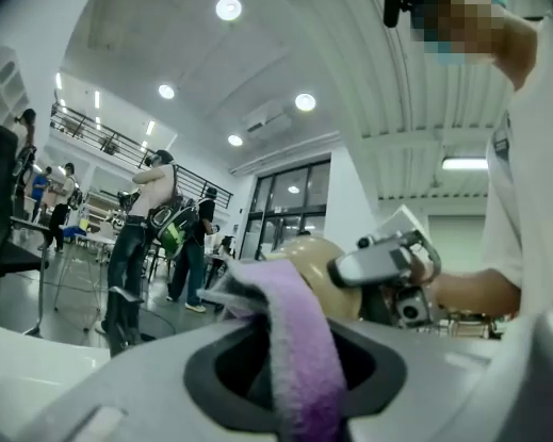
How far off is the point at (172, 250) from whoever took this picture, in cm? around 115.5 centimetres
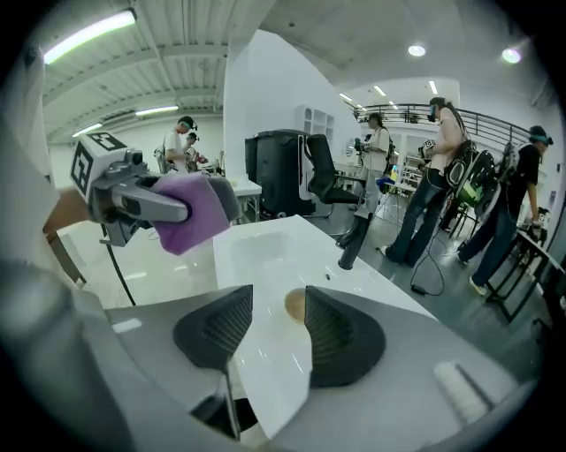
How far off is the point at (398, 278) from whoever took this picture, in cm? around 87.4 centimetres
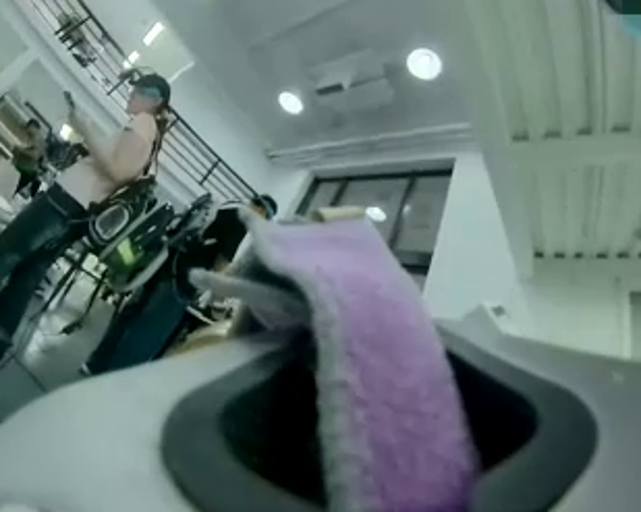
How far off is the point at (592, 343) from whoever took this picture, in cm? around 260.7 centimetres
